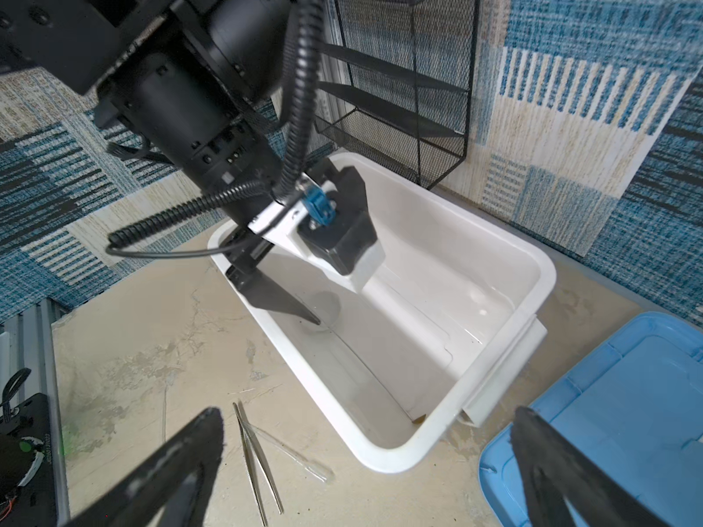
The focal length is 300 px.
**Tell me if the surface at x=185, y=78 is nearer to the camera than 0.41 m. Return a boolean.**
True

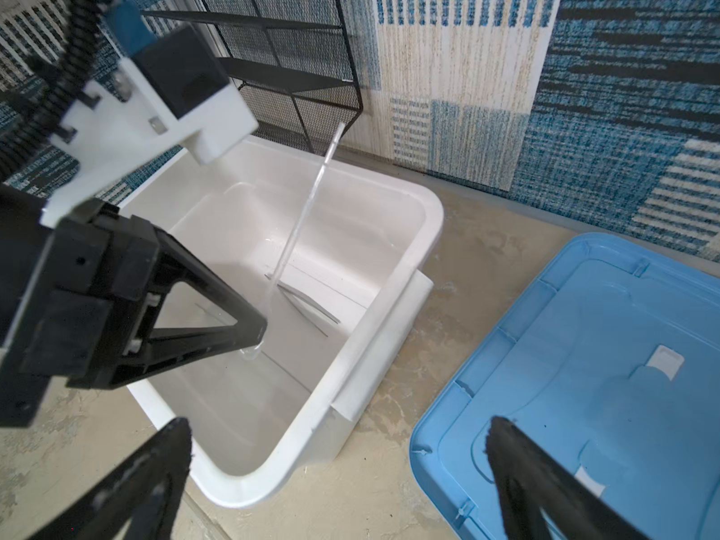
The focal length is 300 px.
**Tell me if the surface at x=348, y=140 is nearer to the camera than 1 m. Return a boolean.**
True

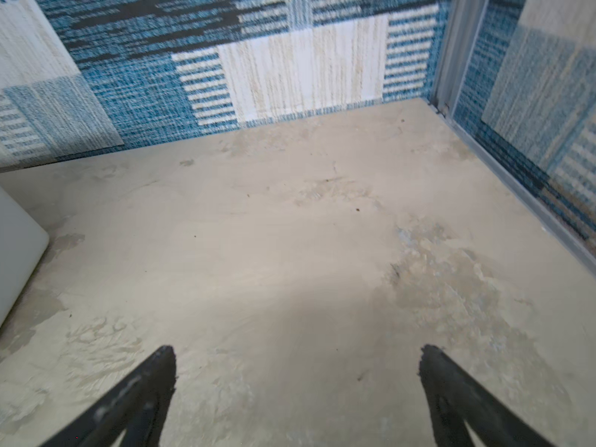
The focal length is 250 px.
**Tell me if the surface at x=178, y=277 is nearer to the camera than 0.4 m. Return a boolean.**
True

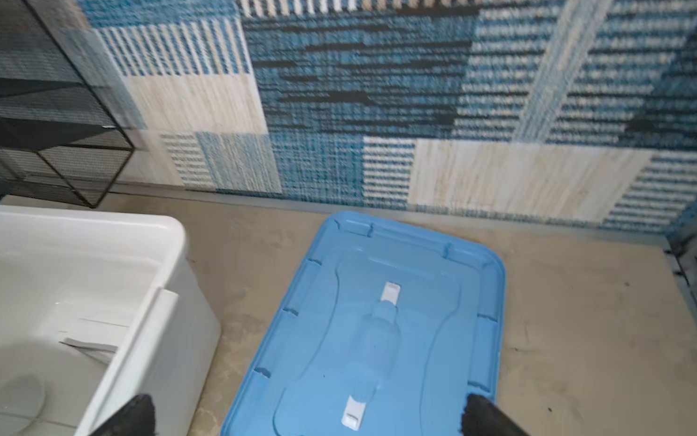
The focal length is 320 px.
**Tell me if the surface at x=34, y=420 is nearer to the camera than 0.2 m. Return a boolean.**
False

